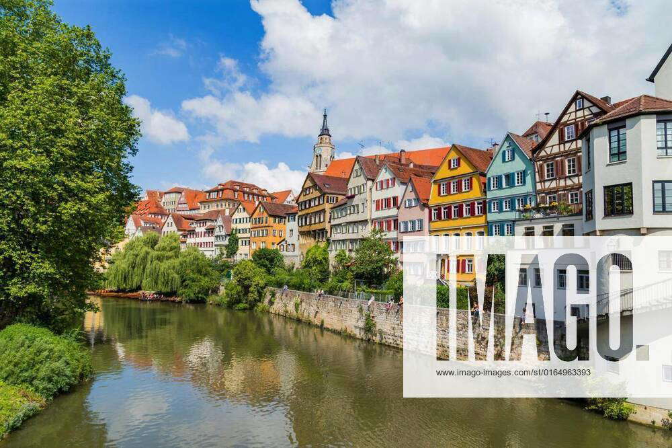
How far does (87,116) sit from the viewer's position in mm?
19375

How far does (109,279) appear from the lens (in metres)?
53.6

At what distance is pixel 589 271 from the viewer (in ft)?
70.7

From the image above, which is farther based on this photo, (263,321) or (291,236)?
(291,236)

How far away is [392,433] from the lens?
15.9m

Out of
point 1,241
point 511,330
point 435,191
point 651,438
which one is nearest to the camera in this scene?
point 651,438

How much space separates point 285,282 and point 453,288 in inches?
865

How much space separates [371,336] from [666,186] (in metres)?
17.8

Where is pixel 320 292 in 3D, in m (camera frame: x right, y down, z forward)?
(-1.24, 5.37, 35.75)

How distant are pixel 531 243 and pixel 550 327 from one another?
774 centimetres

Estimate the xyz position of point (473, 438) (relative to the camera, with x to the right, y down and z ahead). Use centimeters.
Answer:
(464, 725, 1532)

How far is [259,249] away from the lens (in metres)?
54.9

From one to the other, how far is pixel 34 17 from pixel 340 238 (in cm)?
3176

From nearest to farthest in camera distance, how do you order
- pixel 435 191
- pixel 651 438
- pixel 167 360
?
pixel 651 438 < pixel 167 360 < pixel 435 191

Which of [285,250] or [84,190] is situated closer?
[84,190]

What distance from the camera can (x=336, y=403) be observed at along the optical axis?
18750 millimetres

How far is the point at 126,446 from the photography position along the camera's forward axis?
48.0ft

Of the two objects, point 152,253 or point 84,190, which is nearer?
point 84,190

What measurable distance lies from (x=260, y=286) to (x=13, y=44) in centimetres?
3070

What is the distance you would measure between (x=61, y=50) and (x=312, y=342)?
2142cm

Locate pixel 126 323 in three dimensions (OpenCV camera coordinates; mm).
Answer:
(-17450, 8292, 37719)

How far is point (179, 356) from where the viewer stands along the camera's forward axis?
2697 centimetres

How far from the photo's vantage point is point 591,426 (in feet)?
51.5
